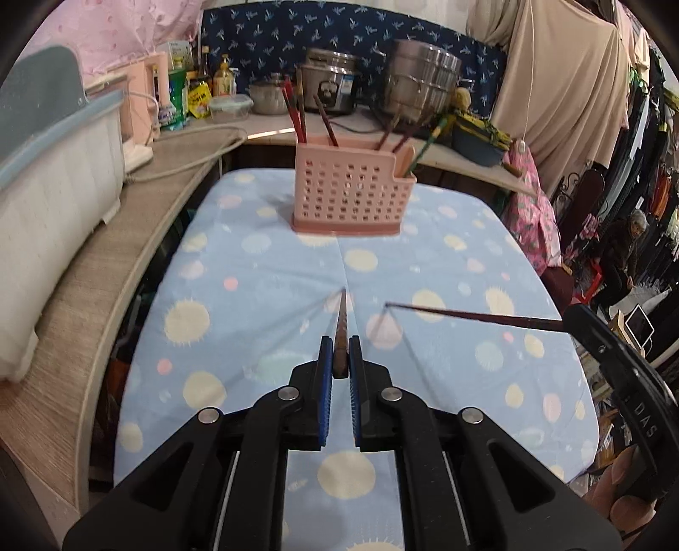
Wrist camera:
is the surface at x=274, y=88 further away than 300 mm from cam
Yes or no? Yes.
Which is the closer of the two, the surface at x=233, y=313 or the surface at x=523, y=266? The surface at x=233, y=313.
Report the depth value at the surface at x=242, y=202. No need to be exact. 444 mm.
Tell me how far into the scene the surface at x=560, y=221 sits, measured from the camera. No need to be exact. 1115 mm.
